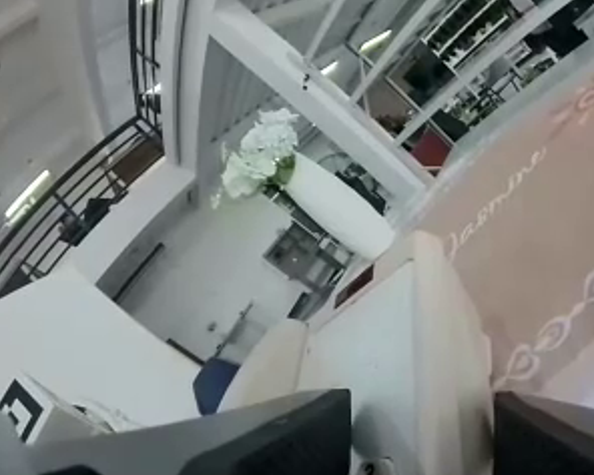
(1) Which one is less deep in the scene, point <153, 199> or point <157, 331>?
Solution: Point <153, 199>
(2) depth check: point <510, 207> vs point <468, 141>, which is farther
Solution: Point <468, 141>
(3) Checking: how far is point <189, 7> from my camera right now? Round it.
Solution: 2.1 m
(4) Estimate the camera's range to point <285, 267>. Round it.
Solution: 5.6 m
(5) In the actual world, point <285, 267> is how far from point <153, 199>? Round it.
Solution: 2.4 m
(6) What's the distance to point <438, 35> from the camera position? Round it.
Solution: 5.1 m
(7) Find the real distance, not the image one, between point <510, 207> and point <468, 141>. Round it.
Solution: 2.2 m
